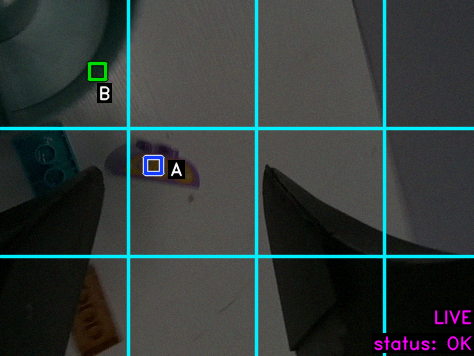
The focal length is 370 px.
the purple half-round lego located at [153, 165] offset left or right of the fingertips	1 inch left
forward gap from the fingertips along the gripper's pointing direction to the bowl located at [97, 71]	2 inches
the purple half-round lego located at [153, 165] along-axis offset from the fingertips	3 inches
